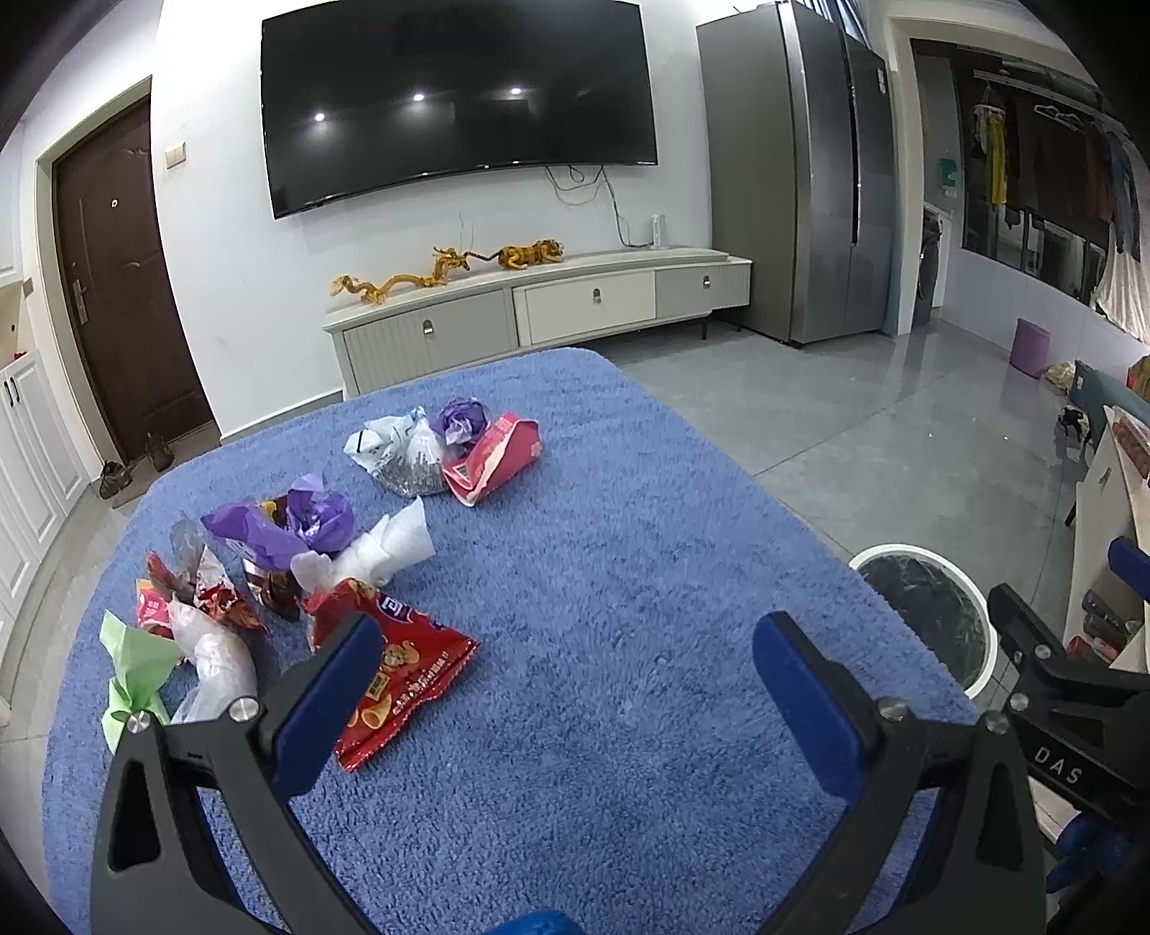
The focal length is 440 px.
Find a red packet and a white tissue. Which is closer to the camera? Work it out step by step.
Red packet: pixel (509, 446), depth: about 29.1 cm
White tissue: pixel (397, 544), depth: about 22.4 cm
Depths: 22.4 < 29.1
Answer: white tissue
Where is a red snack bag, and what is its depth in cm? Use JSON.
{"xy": [425, 654], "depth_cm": 18.3}
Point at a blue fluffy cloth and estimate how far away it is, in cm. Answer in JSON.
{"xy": [612, 771], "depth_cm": 14.6}
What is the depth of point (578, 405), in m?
0.391
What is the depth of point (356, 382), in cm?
130.9
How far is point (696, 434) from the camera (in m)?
0.338
